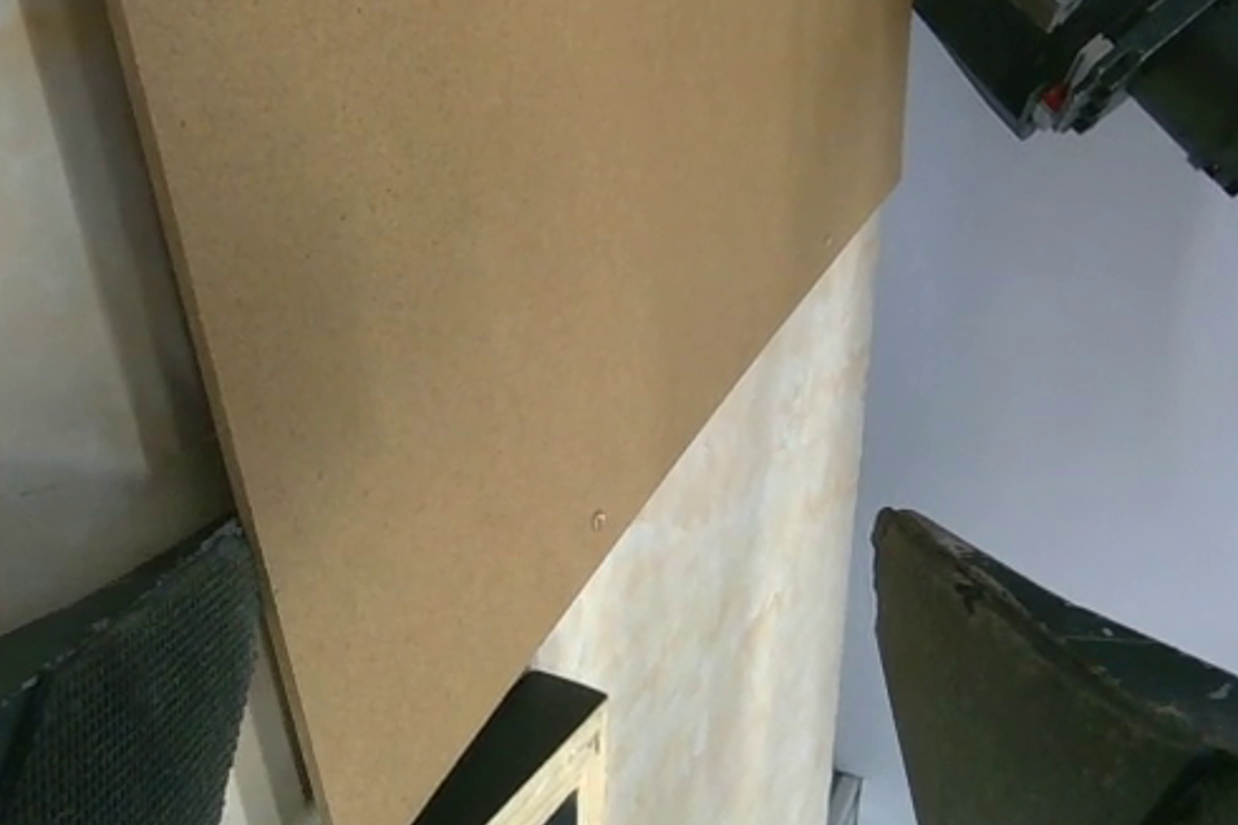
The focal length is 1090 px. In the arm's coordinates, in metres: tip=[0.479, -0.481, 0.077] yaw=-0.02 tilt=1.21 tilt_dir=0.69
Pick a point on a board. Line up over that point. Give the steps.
Board: pixel (510, 18)
Spot straight below the gripper: (344, 498)
Error right in the image ≈ 0.045 m
Error up in the image ≈ 0.074 m
Image right, in the arm's axes = (cos(yaw), sin(yaw)) = (cos(-0.02), sin(-0.02)) = (1.000, -0.020)
Image up, in the arm's axes = (-sin(yaw), cos(yaw)) = (0.020, 1.000)
Move = error right · image right + error up · image up = 0.045 · (1.000, -0.020) + 0.074 · (0.020, 1.000) = (0.046, 0.073) m
Goal = tip + move = (0.479, -0.481) + (0.046, 0.073) = (0.525, -0.408) m
Length of the move = √(0.046² + 0.073²) = 0.086 m
Lined up already (within 0.02 m)? 0.086 ≥ 0.02, so no
